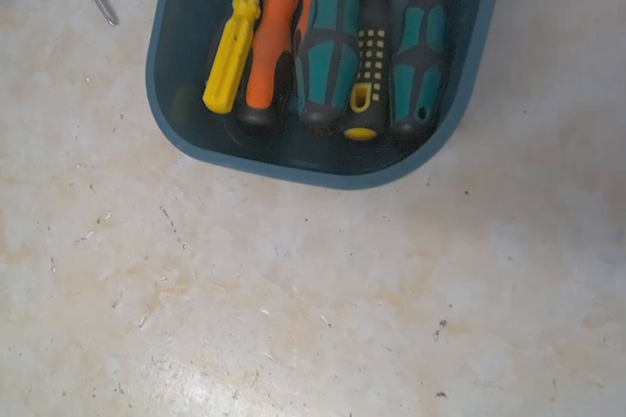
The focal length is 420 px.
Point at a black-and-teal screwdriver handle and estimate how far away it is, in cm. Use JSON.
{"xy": [418, 63], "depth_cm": 21.1}
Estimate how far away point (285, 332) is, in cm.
26.3
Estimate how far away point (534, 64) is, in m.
0.222
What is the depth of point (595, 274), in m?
0.209
